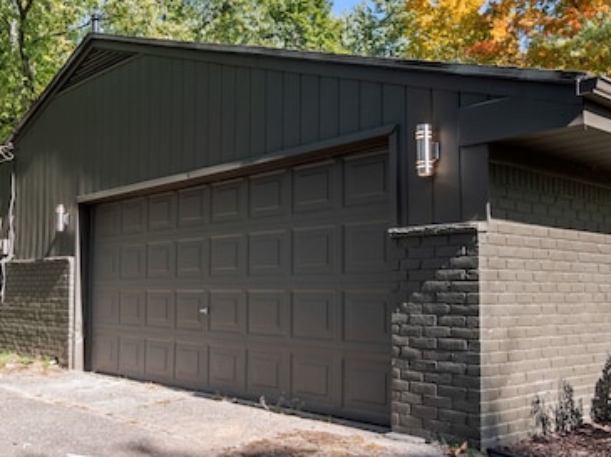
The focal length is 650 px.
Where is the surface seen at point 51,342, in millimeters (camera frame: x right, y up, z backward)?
(-3728, -1668, -9131)

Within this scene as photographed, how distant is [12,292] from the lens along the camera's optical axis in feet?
32.7

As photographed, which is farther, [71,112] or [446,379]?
[71,112]

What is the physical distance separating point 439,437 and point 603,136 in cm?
244

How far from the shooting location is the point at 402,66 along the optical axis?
210 inches

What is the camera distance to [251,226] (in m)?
6.77

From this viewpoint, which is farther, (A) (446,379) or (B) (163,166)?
(B) (163,166)

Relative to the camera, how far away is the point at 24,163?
10.1m

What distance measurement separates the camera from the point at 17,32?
1681 centimetres

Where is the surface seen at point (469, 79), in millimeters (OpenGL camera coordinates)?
(1176, 1076, -4928)

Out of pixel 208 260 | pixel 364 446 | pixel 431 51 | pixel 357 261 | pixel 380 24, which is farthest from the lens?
pixel 380 24

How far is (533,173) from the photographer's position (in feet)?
17.5

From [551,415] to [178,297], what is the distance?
4.17m

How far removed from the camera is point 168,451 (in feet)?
15.3

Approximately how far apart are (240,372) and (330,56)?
130 inches

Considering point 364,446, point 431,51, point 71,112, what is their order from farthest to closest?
point 431,51
point 71,112
point 364,446

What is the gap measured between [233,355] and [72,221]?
362 cm

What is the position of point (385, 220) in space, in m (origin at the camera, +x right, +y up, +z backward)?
(0.67, 0.07, -5.61)

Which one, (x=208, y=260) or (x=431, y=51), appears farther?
(x=431, y=51)

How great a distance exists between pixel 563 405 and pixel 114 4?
1587 centimetres

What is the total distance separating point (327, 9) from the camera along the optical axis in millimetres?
27860

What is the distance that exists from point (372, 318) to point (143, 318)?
3.61 m

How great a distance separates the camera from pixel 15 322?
32.3ft
